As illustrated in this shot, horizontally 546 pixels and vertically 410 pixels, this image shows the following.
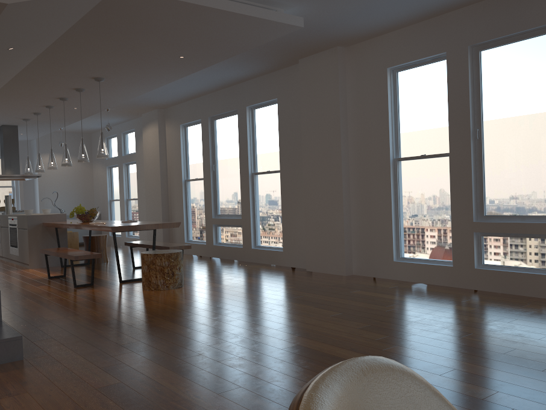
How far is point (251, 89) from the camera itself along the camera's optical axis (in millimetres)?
7882

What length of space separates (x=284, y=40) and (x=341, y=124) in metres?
1.16

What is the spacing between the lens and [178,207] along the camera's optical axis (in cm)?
977

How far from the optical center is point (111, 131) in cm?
1215

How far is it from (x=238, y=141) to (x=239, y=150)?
130 mm

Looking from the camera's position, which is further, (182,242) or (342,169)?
(182,242)

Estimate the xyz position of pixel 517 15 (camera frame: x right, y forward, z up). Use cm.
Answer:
(215, 475, 167)

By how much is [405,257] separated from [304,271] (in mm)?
1464

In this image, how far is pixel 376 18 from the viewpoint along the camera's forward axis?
536 centimetres

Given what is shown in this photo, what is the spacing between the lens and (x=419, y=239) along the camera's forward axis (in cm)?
574

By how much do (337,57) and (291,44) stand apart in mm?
581

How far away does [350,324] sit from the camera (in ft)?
13.1

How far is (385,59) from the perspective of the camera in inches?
233

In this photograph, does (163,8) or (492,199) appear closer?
(163,8)

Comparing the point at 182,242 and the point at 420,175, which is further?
the point at 182,242

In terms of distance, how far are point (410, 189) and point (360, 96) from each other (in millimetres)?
1249

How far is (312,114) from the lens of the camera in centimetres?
668

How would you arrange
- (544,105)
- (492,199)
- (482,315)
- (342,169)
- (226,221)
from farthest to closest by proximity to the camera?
(226,221), (342,169), (492,199), (544,105), (482,315)

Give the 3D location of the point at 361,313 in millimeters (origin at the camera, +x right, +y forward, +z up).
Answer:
(718, 4331, -875)

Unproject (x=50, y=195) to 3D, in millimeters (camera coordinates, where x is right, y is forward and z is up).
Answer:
(-5262, 12532, 235)

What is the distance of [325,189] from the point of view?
6552 millimetres

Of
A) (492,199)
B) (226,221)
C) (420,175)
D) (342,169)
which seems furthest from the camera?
(226,221)

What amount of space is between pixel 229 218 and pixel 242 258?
2.24 ft
